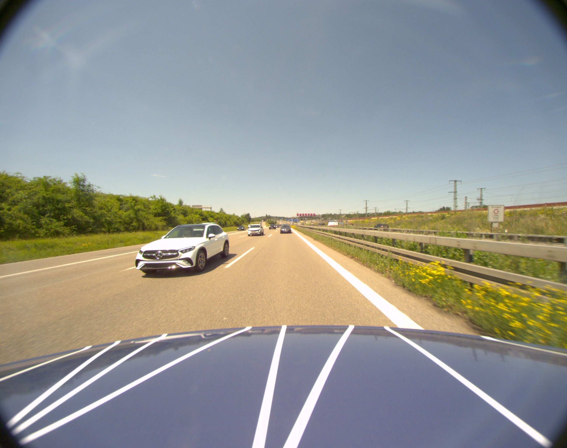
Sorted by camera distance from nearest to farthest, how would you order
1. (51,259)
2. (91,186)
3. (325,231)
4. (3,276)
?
(3,276)
(51,259)
(325,231)
(91,186)

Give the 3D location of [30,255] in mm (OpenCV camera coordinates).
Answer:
(-14732, 1715, 11562)

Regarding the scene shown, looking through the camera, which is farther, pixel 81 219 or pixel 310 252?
pixel 81 219

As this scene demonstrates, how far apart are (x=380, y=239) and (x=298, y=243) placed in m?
9.41

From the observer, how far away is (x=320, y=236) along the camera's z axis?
17154 mm

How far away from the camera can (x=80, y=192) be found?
2293 centimetres

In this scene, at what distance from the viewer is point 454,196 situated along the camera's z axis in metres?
54.7

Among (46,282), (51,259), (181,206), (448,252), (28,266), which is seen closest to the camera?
(448,252)

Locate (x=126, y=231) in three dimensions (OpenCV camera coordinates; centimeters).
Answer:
(-2144, 68, 2701)

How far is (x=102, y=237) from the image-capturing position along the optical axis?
20935 mm

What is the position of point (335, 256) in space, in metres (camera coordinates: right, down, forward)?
(2.50, 1.45, 9.70)

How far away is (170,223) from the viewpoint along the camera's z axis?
1534 inches

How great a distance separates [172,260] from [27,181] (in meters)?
29.4

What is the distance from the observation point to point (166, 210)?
37.2m

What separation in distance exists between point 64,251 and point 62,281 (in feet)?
36.1

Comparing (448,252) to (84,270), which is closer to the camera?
(448,252)

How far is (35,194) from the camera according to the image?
19337 mm

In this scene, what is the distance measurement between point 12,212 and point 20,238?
2279mm

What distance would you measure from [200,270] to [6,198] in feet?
78.6

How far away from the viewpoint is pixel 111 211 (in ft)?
84.5

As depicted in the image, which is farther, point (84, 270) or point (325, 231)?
point (325, 231)

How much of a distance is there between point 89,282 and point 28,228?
720 inches

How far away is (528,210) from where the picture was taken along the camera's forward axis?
87.7 ft
